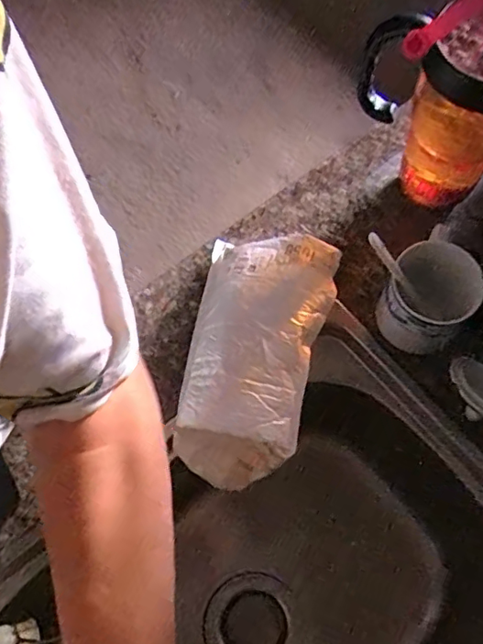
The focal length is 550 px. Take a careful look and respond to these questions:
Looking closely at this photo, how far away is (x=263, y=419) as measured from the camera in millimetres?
456

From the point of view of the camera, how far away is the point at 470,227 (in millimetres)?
609

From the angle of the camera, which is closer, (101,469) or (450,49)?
(101,469)

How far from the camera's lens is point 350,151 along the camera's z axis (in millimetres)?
644

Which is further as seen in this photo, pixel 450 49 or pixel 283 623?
pixel 283 623

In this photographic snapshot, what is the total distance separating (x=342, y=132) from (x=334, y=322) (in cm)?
23.0

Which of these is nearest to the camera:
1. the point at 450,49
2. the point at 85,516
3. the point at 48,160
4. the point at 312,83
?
the point at 48,160

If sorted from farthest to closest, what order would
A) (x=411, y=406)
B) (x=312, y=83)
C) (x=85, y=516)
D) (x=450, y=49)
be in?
(x=312, y=83) > (x=411, y=406) > (x=450, y=49) > (x=85, y=516)

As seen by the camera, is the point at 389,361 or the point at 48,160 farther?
the point at 389,361

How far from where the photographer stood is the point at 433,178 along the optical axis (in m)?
0.606

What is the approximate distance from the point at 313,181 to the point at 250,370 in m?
0.265

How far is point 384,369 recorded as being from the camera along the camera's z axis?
0.536 m

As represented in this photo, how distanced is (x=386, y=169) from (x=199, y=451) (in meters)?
0.385

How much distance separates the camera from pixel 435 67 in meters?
0.465

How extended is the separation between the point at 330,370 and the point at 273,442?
133mm

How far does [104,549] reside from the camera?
0.268 metres

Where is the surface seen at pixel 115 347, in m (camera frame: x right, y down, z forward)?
(-0.060, 0.013, 0.265)

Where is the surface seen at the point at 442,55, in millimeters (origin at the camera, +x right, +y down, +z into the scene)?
(160, -211, 447)

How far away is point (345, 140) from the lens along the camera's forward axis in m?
0.636

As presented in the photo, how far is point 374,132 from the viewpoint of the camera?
0.650m

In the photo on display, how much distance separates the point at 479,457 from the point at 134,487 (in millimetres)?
357

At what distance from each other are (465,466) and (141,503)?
34.0 cm

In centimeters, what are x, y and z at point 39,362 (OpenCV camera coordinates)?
(-8.6, 1.8, 23.7)
